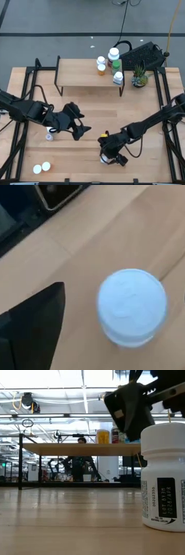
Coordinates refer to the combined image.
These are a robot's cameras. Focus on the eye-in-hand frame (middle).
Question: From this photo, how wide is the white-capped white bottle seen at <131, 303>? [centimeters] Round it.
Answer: 3

